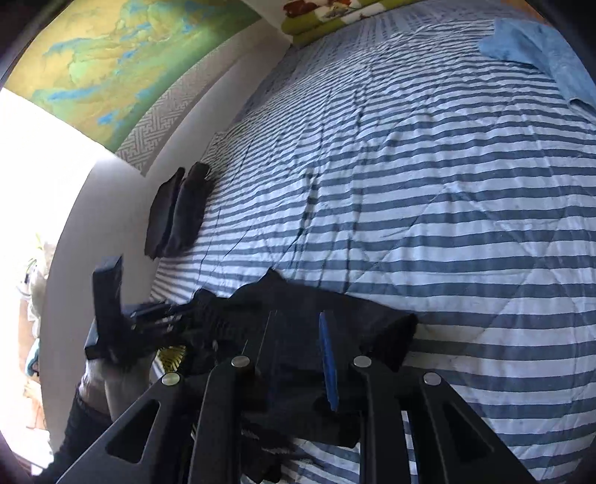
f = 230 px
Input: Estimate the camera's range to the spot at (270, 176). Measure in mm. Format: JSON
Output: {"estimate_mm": 391}
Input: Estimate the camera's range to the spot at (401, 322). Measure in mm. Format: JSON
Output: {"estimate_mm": 147}
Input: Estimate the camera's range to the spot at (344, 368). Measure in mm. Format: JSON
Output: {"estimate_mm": 75}
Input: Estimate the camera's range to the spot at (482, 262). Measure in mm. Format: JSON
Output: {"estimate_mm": 132}
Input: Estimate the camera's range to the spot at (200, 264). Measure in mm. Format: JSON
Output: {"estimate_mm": 449}
